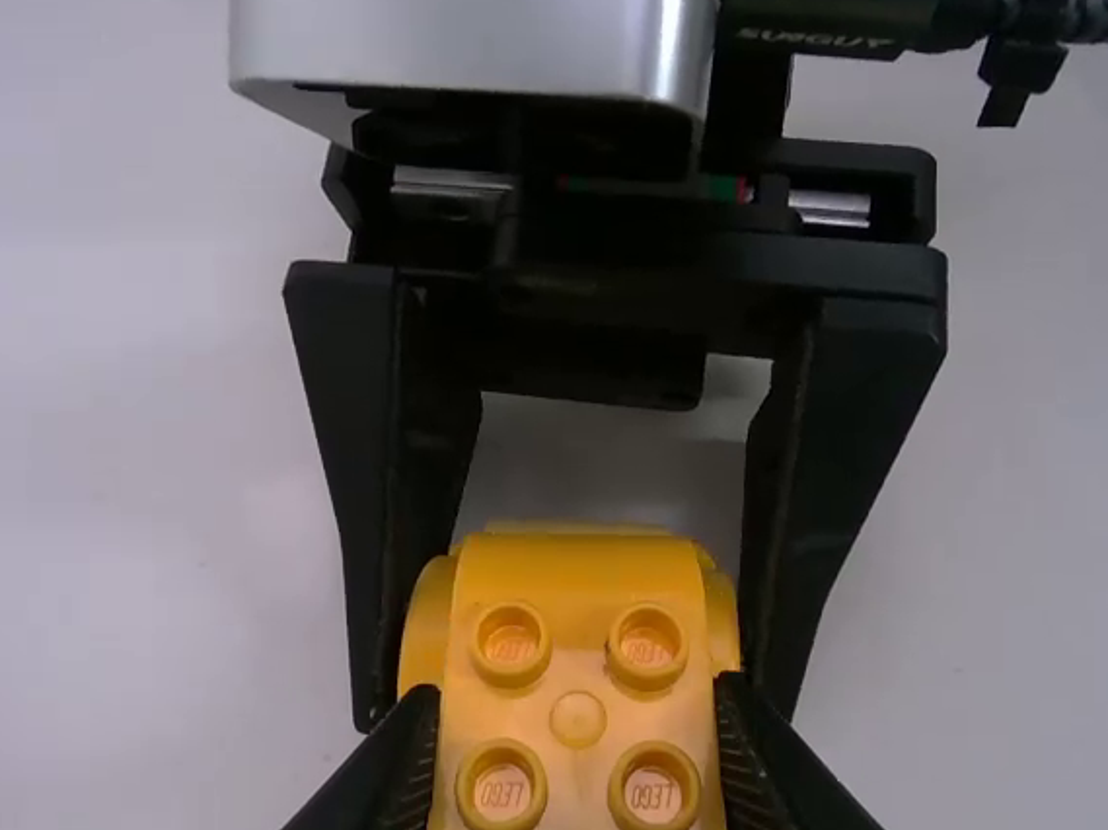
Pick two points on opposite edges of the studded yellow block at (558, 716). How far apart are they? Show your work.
True span: about 3.1 cm
Edge pixels: (441, 716), (713, 716)
Span in the image = 713 - 441 = 272 px
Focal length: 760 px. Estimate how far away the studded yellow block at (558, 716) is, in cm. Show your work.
Distance = focal length * true span / span in the image = 760 * 3.1 / 272 = 8.7 cm
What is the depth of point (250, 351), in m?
0.204
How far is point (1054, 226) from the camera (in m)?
0.224
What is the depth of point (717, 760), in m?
0.084
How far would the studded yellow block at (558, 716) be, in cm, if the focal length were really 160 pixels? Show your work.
Distance = focal length * true span / span in the image = 160 * 3.1 / 272 = 1.8 cm
